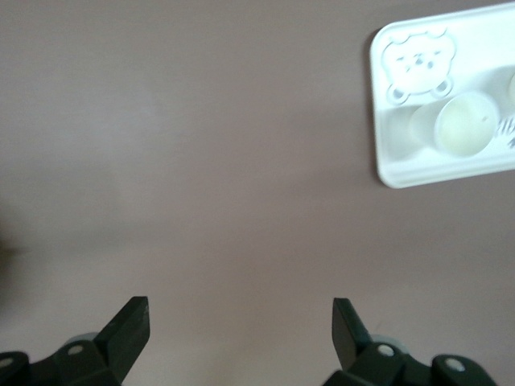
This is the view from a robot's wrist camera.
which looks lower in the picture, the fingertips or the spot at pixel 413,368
the spot at pixel 413,368

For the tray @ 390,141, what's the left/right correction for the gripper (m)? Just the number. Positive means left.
-0.198

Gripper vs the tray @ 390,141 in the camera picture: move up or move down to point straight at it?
up

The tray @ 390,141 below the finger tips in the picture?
no

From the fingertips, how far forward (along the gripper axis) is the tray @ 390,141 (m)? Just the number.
0.294

